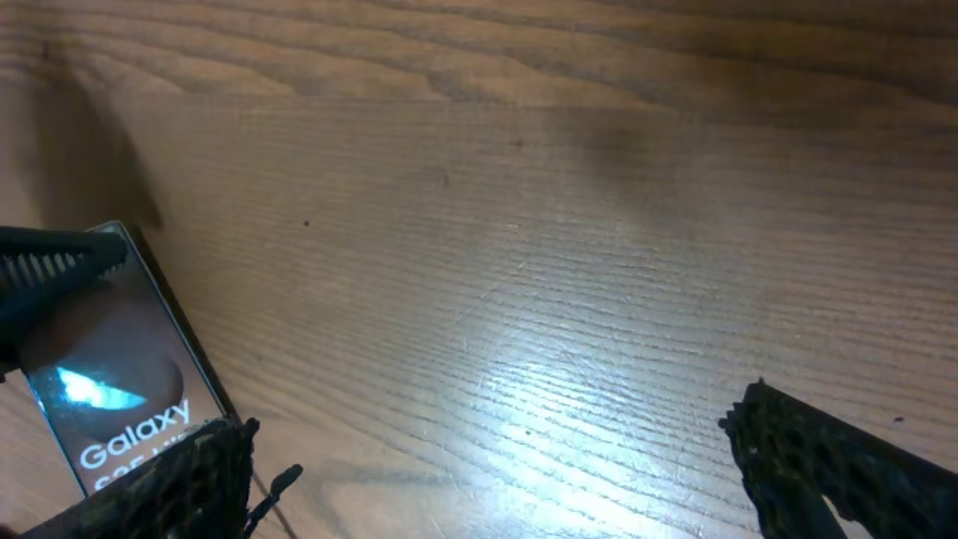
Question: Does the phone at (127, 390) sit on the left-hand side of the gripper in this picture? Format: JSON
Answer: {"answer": true}

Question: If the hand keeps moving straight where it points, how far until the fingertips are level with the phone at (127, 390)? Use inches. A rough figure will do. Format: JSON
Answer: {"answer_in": 6}

